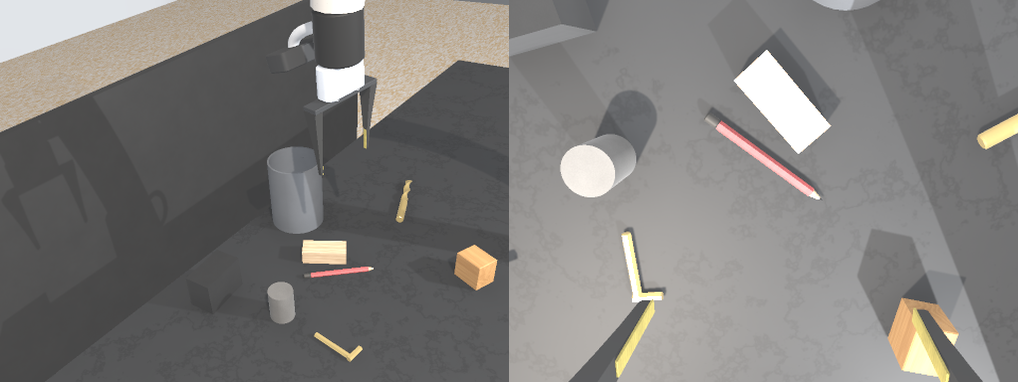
> Depth reading at the pencil seen at (760, 155)? Report lengths in cm.
It's 30.1 centimeters away.
> how far apart point (977, 135) and the block seen at (781, 102)
Report lengths in cm.
Best guess: 14.8 centimeters.
> Determine the additional camera distance of the hex key seen at (634, 272) over the cylinder seen at (598, 164). Report lengths in cm.
Just about 6.3 centimeters.
> Is the block seen at (781, 102) at less than 10 centimeters from the camera? Answer yes or no.
no
> So how far away from us is point (977, 227) in this picture? Report lengths in cm.
Around 32.2 centimeters.
